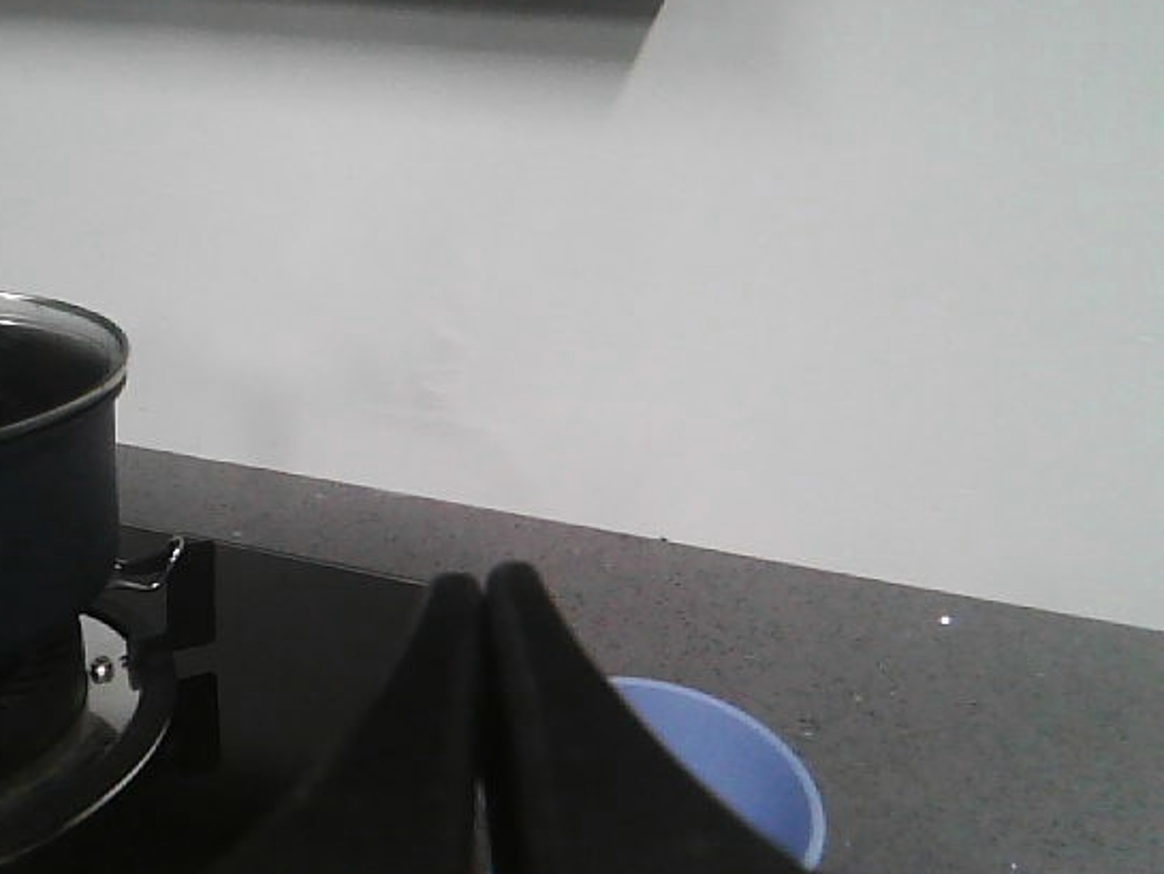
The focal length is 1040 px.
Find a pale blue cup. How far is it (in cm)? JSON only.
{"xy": [737, 781], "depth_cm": 27.9}
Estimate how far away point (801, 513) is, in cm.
57.4
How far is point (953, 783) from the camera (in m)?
0.41
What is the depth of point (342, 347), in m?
0.61
